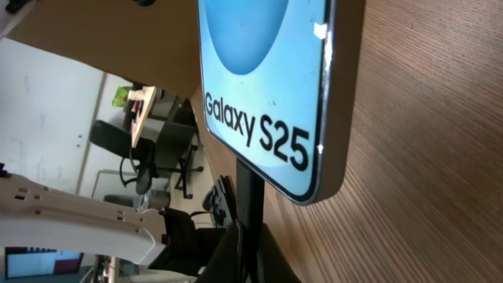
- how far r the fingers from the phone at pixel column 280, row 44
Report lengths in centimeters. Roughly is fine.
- I'd put it at 7 cm.
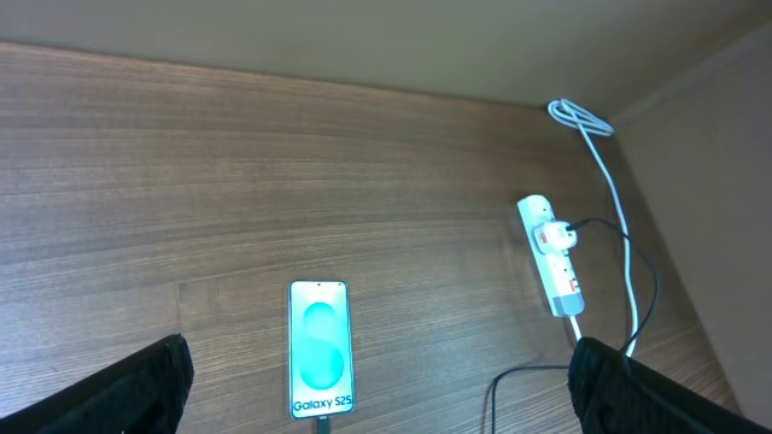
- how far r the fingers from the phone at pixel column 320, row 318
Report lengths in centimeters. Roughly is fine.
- I'd put it at 37 cm.
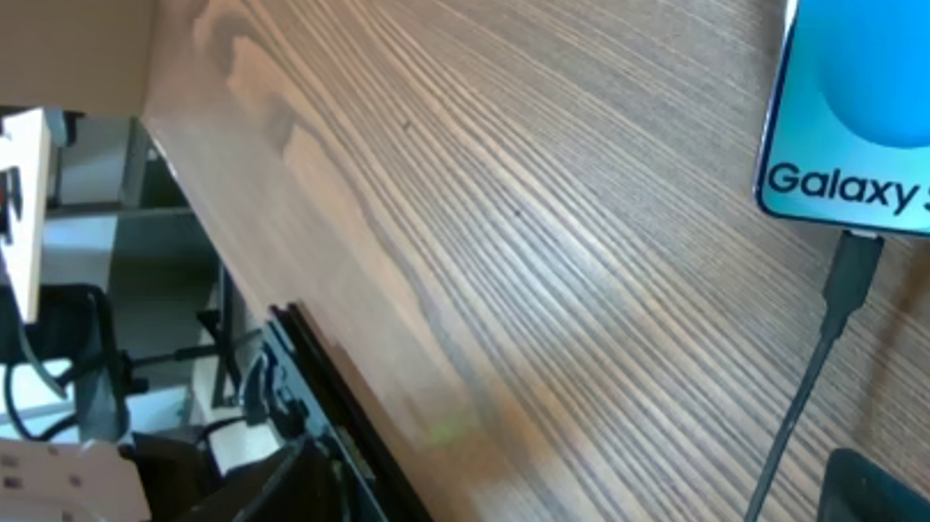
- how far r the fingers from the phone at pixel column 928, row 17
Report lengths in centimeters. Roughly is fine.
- I'd put it at 16 cm.
